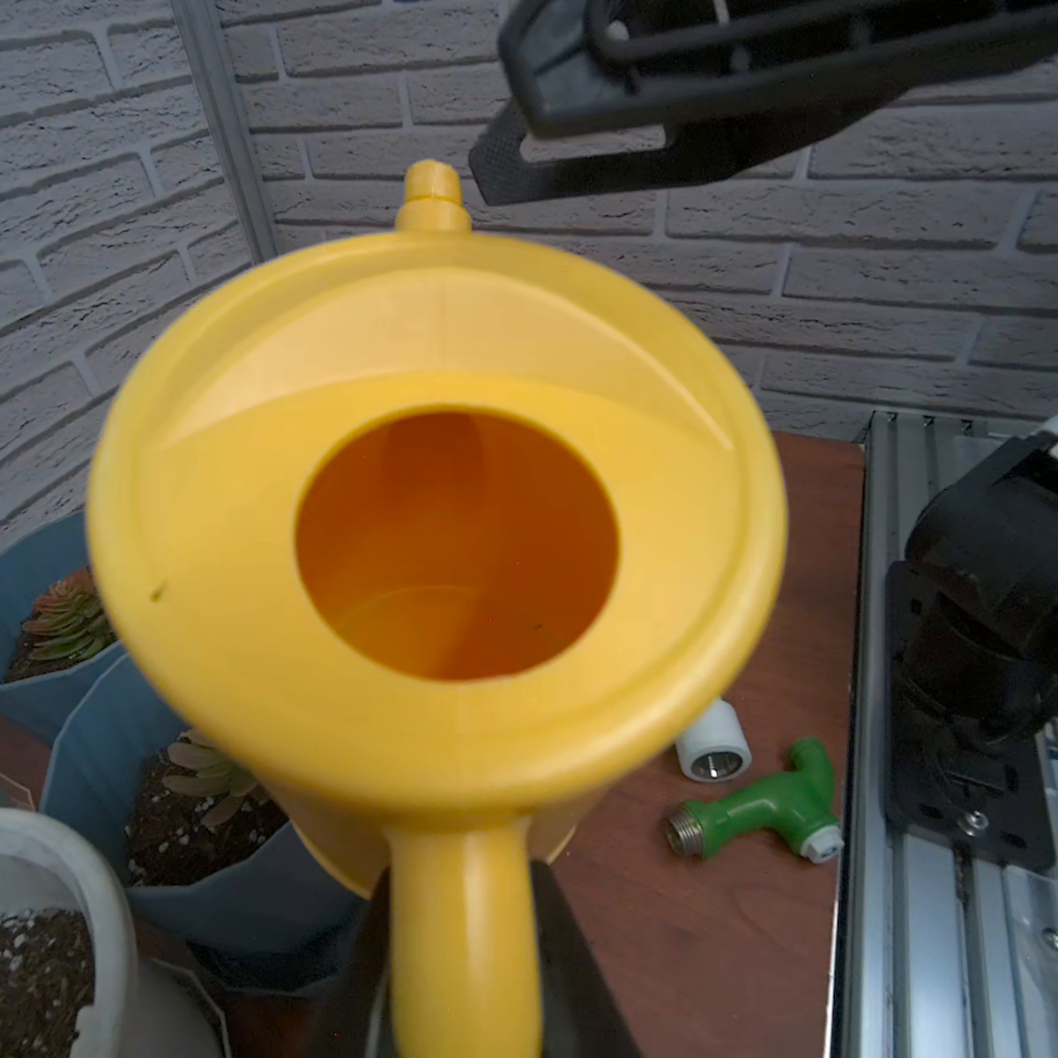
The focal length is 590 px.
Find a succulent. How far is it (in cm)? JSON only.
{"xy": [214, 777], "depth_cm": 27.7}
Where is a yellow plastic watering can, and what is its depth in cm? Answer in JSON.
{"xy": [467, 394], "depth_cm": 8.6}
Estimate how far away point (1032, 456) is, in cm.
26.2
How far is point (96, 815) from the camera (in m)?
0.266
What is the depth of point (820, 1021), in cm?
26.1
